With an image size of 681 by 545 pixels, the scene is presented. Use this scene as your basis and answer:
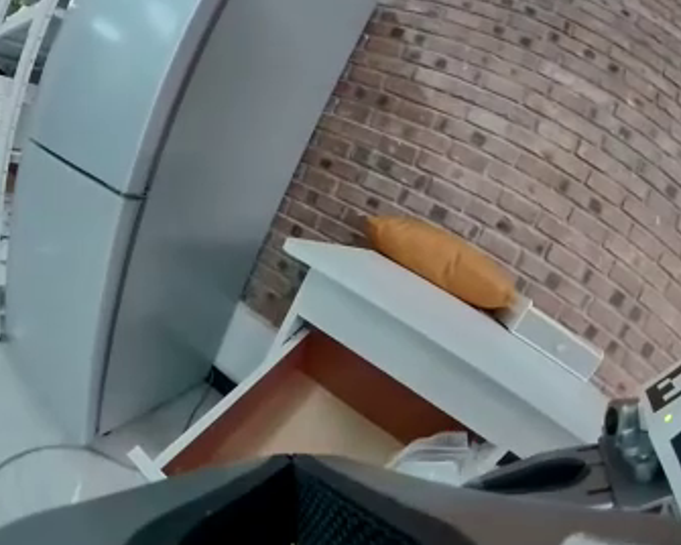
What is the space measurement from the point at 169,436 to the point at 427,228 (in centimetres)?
90.3

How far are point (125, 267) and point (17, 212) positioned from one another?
0.444 meters

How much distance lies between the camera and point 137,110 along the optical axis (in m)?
0.377

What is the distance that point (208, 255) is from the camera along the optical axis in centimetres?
69.8

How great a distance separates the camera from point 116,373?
1.821 feet

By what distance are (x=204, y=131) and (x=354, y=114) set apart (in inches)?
20.96

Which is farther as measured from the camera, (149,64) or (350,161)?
(350,161)

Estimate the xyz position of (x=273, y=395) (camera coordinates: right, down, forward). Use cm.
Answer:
(-9.8, 18.4, 42.5)

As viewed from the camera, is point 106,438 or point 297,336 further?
point 106,438

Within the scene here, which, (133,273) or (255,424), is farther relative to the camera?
(133,273)

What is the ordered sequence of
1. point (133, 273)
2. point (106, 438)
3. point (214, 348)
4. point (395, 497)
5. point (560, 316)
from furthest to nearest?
point (214, 348)
point (560, 316)
point (106, 438)
point (133, 273)
point (395, 497)

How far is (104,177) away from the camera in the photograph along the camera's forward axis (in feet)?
1.326

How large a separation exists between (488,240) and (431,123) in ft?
1.183

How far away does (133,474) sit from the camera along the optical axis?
56.5 cm

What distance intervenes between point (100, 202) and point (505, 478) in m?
0.614

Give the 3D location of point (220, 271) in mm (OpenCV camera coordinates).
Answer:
(-323, -7, 785)

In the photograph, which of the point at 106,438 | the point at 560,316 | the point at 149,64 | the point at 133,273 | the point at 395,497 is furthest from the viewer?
the point at 560,316

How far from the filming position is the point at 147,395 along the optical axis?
71.1 cm

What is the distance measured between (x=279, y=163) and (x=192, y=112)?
34.9 centimetres

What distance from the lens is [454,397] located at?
1.109ft

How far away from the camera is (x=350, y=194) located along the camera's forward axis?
0.912 m

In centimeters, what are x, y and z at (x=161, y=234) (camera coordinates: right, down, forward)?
(-33.8, -7.9, 52.3)

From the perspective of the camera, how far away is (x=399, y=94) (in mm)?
850
